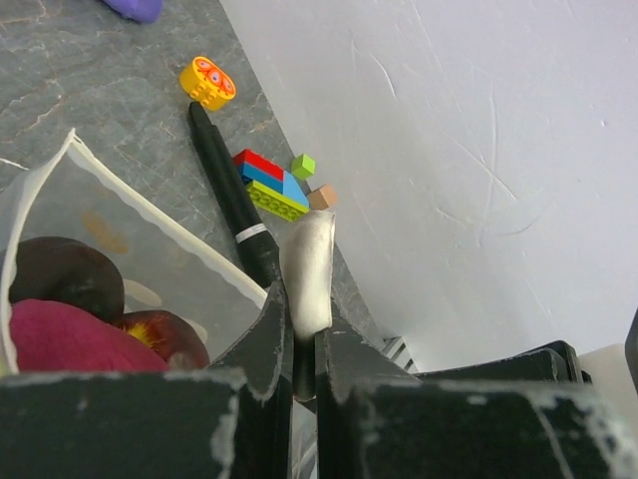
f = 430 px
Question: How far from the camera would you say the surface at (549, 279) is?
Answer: ~556 mm

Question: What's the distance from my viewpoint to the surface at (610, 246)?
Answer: ~506 mm

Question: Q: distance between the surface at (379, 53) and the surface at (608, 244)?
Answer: ~370 mm

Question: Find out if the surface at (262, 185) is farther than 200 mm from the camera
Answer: Yes

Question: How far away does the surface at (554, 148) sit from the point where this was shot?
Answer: ~504 mm

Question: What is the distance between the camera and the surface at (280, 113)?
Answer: ~677 mm

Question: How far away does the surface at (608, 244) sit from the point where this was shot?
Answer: ~507 mm

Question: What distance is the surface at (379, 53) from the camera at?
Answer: ~576 mm

